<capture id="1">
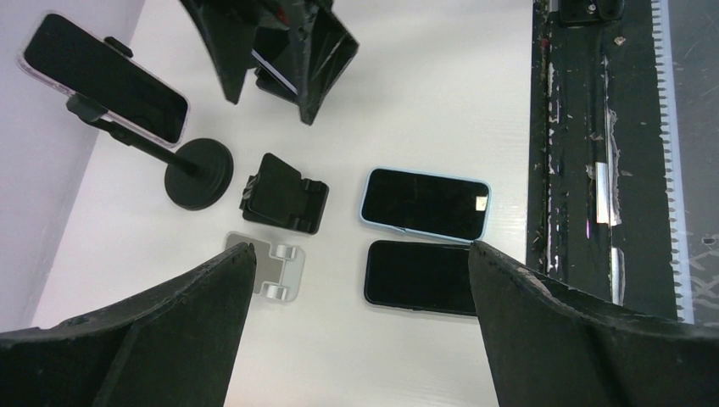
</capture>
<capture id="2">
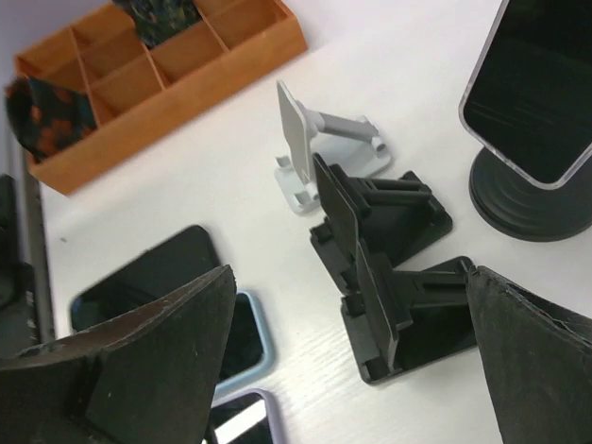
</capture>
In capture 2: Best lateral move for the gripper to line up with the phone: right.
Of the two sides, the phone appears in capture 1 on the left.
